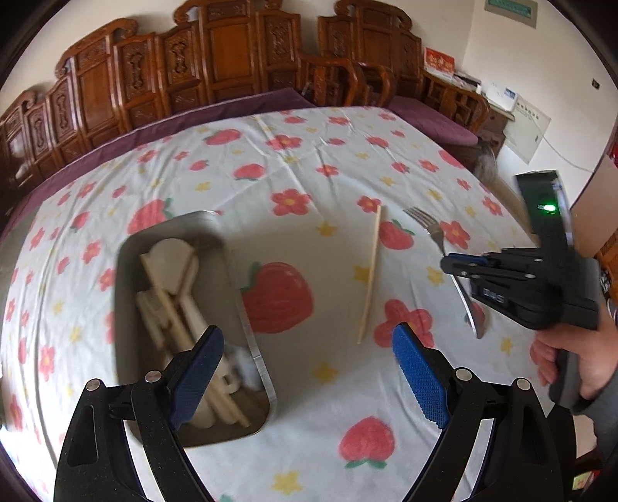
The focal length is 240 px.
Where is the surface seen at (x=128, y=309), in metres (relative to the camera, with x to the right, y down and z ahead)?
(-0.176, 0.046, 0.179)

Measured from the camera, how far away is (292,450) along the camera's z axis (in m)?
0.15

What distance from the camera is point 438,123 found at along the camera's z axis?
2.726 feet

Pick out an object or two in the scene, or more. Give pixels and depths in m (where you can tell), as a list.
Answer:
- steel tray (247, 309)
- strawberry-print tablecloth (309, 162): 0.373 m
- lone chopstick (370, 274): 0.254 m

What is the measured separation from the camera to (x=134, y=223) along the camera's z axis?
28.2 centimetres

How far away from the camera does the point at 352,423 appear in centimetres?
16.8

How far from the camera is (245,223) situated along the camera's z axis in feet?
0.94

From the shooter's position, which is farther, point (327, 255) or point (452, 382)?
point (327, 255)

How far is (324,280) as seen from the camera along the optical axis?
24.8 centimetres

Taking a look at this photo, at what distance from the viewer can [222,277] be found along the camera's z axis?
24.2 centimetres

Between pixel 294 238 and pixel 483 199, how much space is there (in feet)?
1.28

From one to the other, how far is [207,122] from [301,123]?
49.6 cm

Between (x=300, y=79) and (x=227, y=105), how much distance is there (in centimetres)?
39.1

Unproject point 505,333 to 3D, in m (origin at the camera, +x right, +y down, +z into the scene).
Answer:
(0.249, 0.089, 0.215)

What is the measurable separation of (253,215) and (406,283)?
0.20 meters

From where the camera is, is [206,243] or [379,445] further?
[206,243]

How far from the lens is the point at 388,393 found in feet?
0.60

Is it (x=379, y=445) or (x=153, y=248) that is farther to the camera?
(x=153, y=248)
